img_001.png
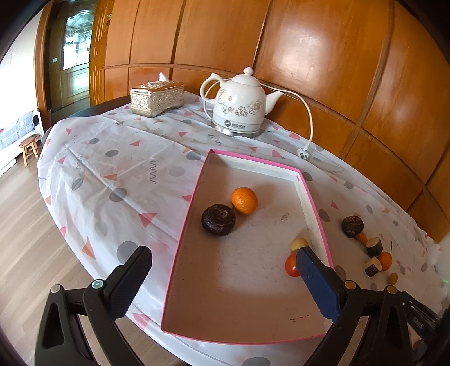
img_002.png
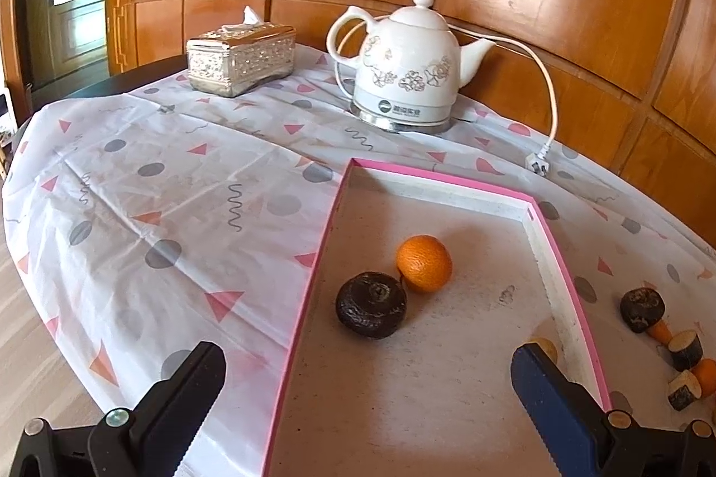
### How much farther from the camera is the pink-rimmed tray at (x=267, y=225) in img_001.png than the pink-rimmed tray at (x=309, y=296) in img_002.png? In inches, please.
1.9 inches

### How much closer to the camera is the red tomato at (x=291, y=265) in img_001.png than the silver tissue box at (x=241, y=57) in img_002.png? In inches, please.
10.6 inches

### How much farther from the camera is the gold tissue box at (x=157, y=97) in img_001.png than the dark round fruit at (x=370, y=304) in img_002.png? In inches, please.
9.8 inches

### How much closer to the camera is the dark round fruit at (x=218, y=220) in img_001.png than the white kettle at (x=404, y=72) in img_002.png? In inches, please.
7.4 inches

